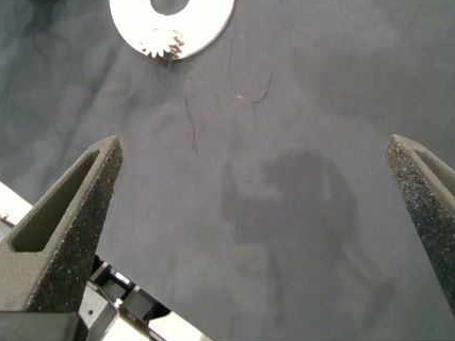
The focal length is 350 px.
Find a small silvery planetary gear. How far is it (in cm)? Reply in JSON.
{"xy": [161, 46], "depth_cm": 34.6}
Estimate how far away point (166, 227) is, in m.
0.38
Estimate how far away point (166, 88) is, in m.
0.37
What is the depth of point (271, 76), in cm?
34.8
